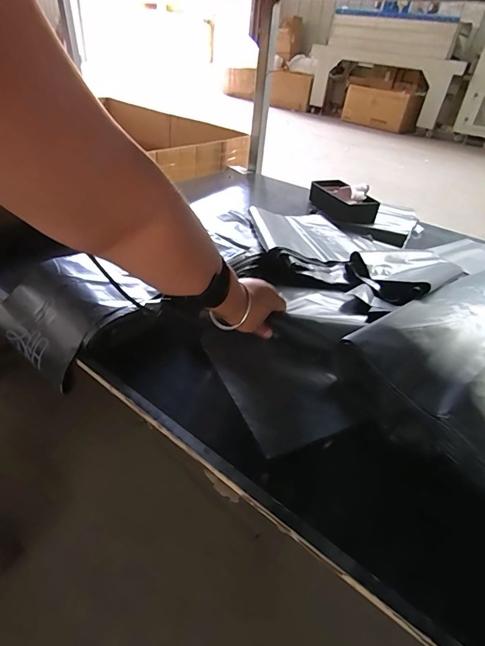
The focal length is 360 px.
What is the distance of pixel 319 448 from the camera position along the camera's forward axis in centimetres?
42.8

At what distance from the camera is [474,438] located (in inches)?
15.89

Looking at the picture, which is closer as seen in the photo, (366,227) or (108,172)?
(108,172)

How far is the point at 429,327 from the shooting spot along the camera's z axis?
0.53m

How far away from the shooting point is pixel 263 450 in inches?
16.38

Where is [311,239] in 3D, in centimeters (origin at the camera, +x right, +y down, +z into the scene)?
(16.3, -19.7, 86.2)

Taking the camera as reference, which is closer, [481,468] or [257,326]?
[481,468]

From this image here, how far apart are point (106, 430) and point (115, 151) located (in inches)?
30.24

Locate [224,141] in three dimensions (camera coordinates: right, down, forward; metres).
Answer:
(-0.066, -0.659, 1.322)

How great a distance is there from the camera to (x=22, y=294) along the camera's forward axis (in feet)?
1.99

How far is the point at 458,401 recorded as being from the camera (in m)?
0.43

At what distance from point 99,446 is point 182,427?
0.51 m

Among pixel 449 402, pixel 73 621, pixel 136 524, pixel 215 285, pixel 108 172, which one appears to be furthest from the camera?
pixel 136 524

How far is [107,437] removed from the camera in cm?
85.7

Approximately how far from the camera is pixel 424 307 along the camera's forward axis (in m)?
0.58

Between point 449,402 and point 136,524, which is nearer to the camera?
point 449,402

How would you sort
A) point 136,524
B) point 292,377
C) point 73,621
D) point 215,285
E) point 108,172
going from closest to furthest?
point 108,172
point 215,285
point 292,377
point 73,621
point 136,524

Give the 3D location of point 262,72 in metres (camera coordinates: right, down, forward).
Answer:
(0.068, -0.858, 1.242)

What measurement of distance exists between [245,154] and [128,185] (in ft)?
4.27

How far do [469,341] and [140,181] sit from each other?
487 millimetres

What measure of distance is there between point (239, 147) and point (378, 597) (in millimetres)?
1444

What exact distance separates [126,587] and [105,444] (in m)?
0.30

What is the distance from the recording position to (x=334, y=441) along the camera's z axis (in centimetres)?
43.6
